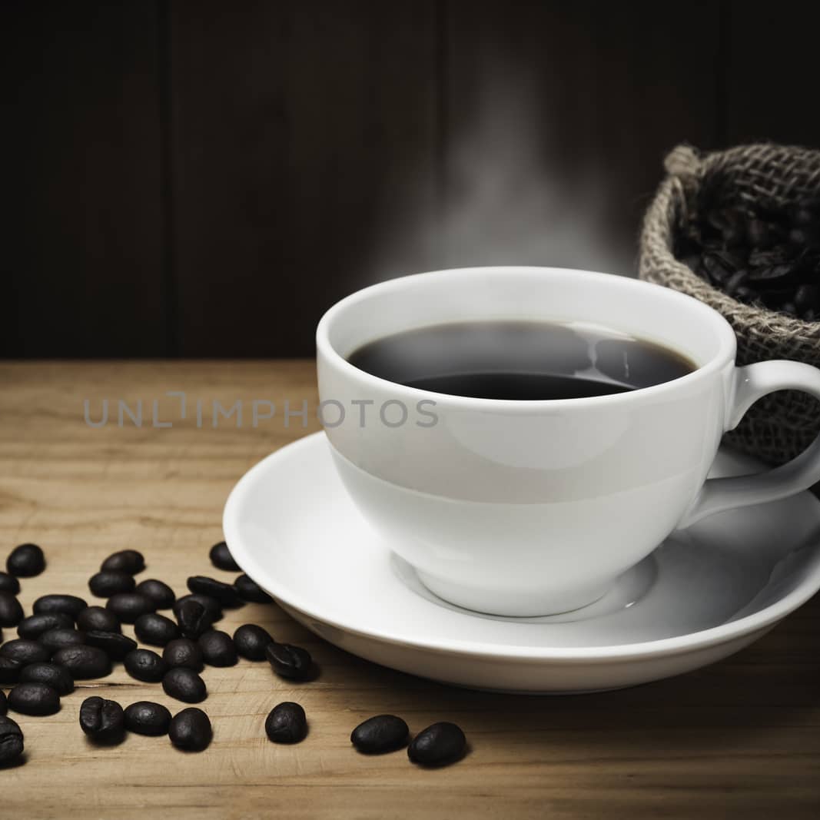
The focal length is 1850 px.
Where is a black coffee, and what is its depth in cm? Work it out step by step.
Pixel: (520, 360)
Edge pixels: (348, 358), (692, 365)
Size in the image = √((692 - 348)² + (365 - 358)²) = 344 px
Physical size ≈ 8.7 cm
Distance = focal length · physical size / size in the image = 1850 · 8.7 / 344 = 46.8 cm
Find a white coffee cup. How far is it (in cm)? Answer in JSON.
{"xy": [546, 455], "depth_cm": 40.5}
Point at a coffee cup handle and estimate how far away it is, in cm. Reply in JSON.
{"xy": [793, 469], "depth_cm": 44.3}
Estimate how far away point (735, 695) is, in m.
0.428
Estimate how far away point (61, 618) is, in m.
0.465
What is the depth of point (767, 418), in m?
0.485
